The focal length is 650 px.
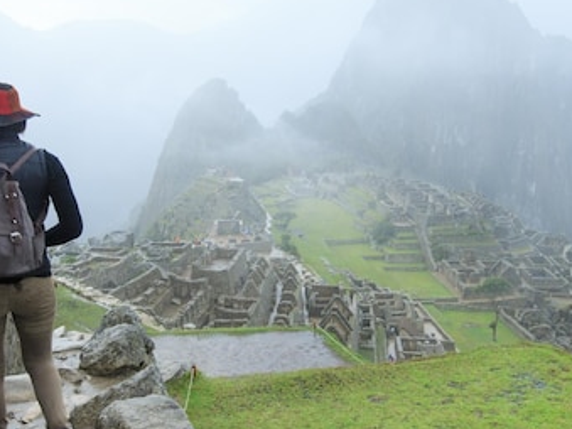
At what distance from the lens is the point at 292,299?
26.3m

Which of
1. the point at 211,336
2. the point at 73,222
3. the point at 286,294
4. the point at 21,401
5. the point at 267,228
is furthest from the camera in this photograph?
the point at 267,228

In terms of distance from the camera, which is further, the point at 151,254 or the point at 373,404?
the point at 151,254

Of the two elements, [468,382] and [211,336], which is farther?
[211,336]

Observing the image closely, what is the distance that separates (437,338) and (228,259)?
1063 cm

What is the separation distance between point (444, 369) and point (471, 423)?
189 centimetres

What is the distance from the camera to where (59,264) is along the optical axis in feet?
94.3

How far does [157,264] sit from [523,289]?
88.6 ft

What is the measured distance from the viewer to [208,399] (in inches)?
313

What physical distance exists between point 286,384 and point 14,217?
5.56 metres

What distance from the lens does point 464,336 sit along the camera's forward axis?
35.3m

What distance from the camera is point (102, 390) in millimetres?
6176

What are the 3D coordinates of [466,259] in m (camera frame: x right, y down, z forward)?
(13.39, 3.35, 48.45)

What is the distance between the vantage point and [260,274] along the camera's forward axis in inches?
1170

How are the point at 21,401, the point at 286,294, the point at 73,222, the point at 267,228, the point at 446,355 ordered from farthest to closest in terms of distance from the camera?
the point at 267,228
the point at 286,294
the point at 446,355
the point at 21,401
the point at 73,222

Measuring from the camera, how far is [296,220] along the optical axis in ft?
208

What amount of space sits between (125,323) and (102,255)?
23412mm

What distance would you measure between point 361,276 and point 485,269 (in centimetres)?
879

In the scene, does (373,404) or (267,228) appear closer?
(373,404)

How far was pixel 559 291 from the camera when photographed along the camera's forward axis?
4765cm

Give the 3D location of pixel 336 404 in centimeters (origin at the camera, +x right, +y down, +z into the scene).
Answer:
(61, 229, 780)

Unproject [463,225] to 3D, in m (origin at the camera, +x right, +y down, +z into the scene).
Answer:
(16.47, 1.05, 60.74)

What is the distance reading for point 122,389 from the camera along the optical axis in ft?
18.5
